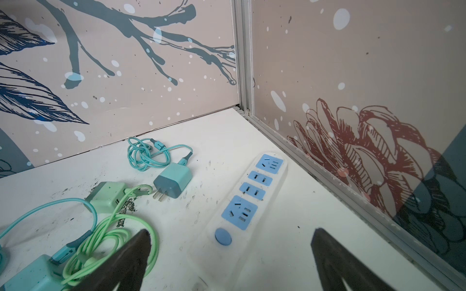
(1) How far away along the pointing direction is the teal plug at 170,182 from the gripper fingertips?
Solution: ~0.138 meters.
(2) what sideways move puts the gripper in line with the teal plug at 170,182?
Solution: Left: 0.092 meters.
